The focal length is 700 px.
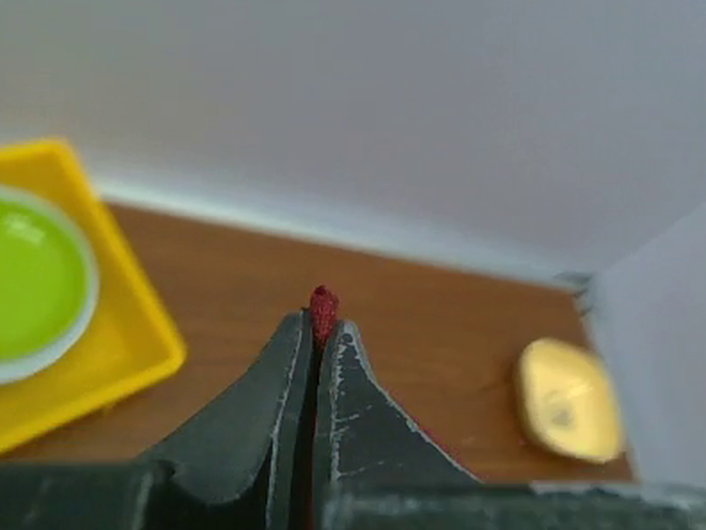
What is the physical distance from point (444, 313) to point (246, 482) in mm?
806

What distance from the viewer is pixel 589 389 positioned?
90.3cm

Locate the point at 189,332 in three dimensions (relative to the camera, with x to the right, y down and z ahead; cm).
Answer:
(-15.8, 6.5, 67.8)

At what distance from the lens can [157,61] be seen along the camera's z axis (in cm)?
61.4

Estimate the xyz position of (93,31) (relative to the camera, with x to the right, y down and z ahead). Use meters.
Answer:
(-0.221, -0.198, 0.578)

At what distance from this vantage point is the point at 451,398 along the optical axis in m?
0.80

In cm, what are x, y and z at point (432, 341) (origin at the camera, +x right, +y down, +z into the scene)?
(9.4, 9.0, 83.2)

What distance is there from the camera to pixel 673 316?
3.116ft

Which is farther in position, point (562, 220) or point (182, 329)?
point (562, 220)

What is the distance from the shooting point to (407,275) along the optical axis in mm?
867

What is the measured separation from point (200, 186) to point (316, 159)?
13.0 centimetres

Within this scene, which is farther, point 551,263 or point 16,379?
point 551,263

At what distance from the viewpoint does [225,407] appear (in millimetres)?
98

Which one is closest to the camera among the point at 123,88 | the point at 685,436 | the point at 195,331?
the point at 123,88

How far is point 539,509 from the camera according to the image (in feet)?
0.11

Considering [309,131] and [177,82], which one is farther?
[309,131]

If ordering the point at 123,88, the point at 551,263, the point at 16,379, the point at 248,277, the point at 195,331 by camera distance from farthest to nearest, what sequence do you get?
1. the point at 551,263
2. the point at 248,277
3. the point at 195,331
4. the point at 123,88
5. the point at 16,379

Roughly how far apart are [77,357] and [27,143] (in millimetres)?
227

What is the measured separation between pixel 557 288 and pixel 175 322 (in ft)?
1.90

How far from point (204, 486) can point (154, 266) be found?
0.65 meters

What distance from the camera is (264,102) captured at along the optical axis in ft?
2.21

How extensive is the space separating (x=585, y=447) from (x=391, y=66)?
1.675ft

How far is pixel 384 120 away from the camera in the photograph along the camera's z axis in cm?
71.7
